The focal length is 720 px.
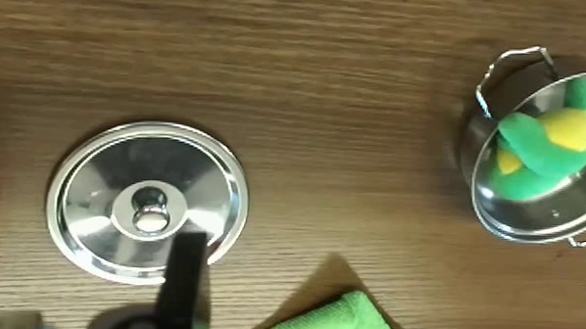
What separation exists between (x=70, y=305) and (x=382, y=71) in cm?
19.9

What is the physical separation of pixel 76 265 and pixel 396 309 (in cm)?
18.7

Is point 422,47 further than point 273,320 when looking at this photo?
No

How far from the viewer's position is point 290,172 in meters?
0.354

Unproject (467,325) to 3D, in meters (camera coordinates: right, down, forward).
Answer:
(0.110, 0.101, 0.450)

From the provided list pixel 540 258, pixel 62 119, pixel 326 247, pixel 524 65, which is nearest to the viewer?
pixel 62 119

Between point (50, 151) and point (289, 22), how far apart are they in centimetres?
12.0

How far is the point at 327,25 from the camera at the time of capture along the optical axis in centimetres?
31.3

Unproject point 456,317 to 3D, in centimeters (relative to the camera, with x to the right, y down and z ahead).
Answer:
(10.1, 9.5, 44.3)

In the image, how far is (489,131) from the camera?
13.17 inches

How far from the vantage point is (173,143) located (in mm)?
326

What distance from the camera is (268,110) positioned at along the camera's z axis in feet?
1.087

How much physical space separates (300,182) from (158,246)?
7.7 cm

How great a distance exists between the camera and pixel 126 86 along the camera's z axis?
31.0cm

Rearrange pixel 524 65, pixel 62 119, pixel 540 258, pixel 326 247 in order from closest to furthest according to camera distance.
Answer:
pixel 62 119 → pixel 524 65 → pixel 326 247 → pixel 540 258

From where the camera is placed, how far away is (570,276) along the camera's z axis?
0.442m

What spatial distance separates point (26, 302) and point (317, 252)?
0.152 meters

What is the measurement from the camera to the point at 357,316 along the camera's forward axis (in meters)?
0.411

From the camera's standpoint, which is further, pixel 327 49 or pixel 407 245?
pixel 407 245

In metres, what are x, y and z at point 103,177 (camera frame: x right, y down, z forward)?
(-0.087, 0.006, 0.328)

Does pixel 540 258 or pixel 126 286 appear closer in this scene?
pixel 126 286

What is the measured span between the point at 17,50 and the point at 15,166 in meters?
0.057

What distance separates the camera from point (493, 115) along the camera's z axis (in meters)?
0.336
